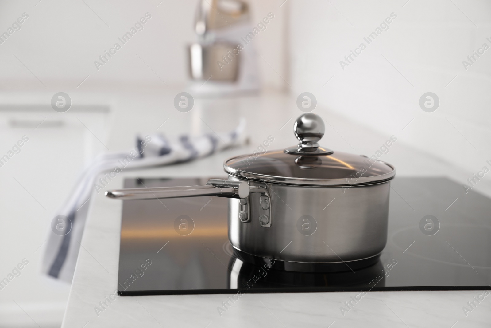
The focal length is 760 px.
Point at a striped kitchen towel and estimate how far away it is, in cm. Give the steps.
Position in the image: (105, 173)
Edges: (41, 267), (243, 118)
Apparent size = √((243 - 41)² + (267 - 118)²) = 251 px
Real size ≈ 39.6 cm
Depth = focal length · real size / apparent size = 760 · 39.6 / 251 = 119.9 cm
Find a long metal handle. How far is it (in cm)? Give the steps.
Position in the image: (185, 191)
Edges: (105, 195), (249, 187)
Apparent size = √((249 - 105)² + (195 - 187)²) = 144 px
Real size ≈ 13.6 cm
Depth = focal length · real size / apparent size = 760 · 13.6 / 144 = 71.8 cm
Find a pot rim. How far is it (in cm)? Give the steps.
Position in the image: (310, 180)
Edges: (223, 168), (391, 179)
Apparent size = √((391 - 223)² + (179 - 168)²) = 168 px
Real size ≈ 16.3 cm
Depth = focal length · real size / apparent size = 760 · 16.3 / 168 = 73.7 cm
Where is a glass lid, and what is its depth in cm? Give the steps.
Position in the image: (310, 162)
Edges: (226, 160), (394, 169)
Apparent size = √((394 - 226)² + (169 - 160)²) = 168 px
Real size ≈ 17.0 cm
Depth = focal length · real size / apparent size = 760 · 17.0 / 168 = 76.9 cm
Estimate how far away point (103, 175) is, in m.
1.178
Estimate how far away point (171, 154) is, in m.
1.258
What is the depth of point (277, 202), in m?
0.729
